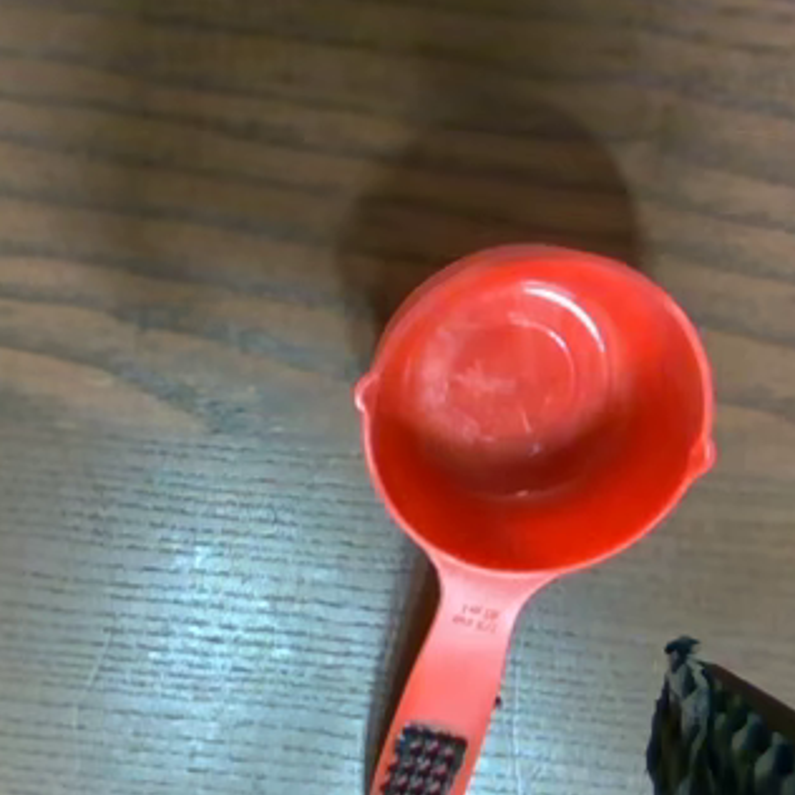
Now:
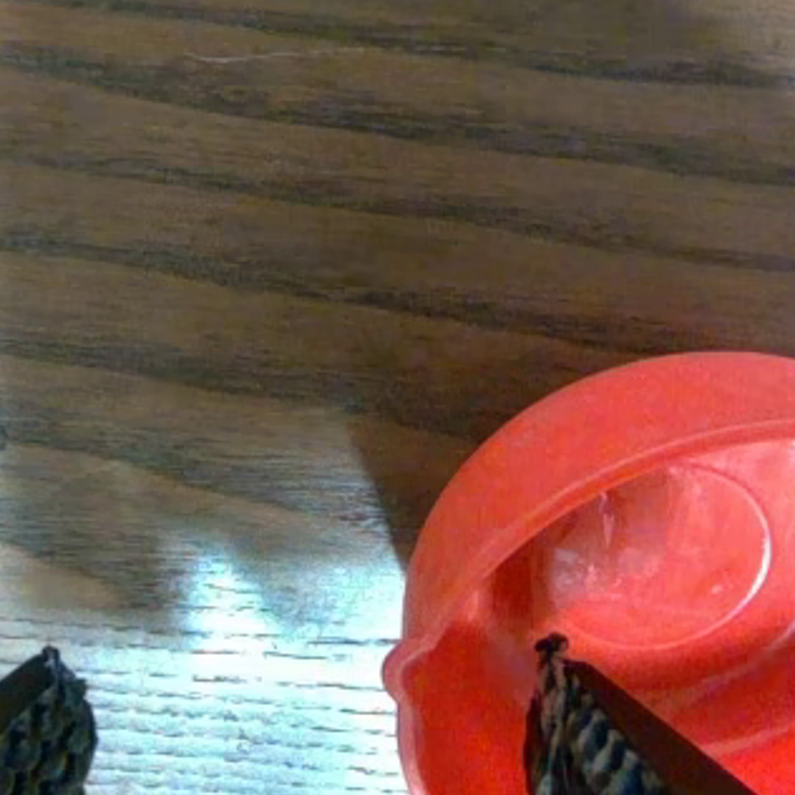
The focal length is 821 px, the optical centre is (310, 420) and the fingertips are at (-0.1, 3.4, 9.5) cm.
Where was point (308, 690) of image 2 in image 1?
[316, 488]
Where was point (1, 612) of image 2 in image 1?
[133, 436]
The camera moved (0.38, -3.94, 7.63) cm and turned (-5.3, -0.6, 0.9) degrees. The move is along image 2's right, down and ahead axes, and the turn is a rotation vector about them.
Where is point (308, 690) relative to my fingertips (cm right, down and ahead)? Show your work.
Match in image 1: (316, 488)
Lens distortion: small
Without the rotation = (316, 488) rotated by (5.3, 0.6, -0.9) degrees = (325, 412)
Parallax in y = 412 - 690 = -278 px
Pixels from centre = 412 - 420 = -8 px
Depth = (focal length * move down - pixels from centre * move ahead) / parallax = (821 * (-3.94) - (-8) * 7.63) / (-278) = (-3234.74 - (-61.04)) / (-278) = -3173.7 / (-278) = 11.4 cm
Right of the camera = (x - centre x) * depth / focal length = (308 - 310) * 11.4 / 821 = 0.0 cm
Down from the camera = (y - centre y) * depth / focal length = (690 - 420) * 11.4 / 821 = 3.7 cm
Offset = (right, down, depth) - fingertips = (0.0, 3.7, 11.4) - (-0.1, 3.4, 9.5) = (0.1, 0.3, 1.9) cm
If I closed now, would that point be between the fingertips? no
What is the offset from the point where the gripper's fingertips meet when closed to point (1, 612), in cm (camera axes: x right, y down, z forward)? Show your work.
Match in image 1: (133, 436)
Lens distortion: small
Without the rotation = (133, 436) rotated by (5.3, 0.6, -0.9) degrees = (141, 363)
Parallax in y = 363 - 612 = -249 px
Pixels from centre = 363 - 420 = -57 px
Depth = (focal length * move down - pixels from centre * move ahead) / parallax = (821 * (-3.94) - (-57) * 7.63) / (-249) = (-3234.74 - (-434.91)) / (-249) = -2799.83 / (-249) = 11.2 cm
Right of the camera = (x - centre x) * depth / focal length = (1 - 310) * 11.2 / 821 = -4.2 cm
Down from the camera = (y - centre y) * depth / focal length = (612 - 420) * 11.2 / 821 = 2.6 cm
Offset = (right, down, depth) - fingertips = (-4.2, 2.6, 11.2) - (-0.1, 3.4, 9.5) = (-4.1, -0.8, 1.7) cm
If I closed now, would that point be between the fingertips? no
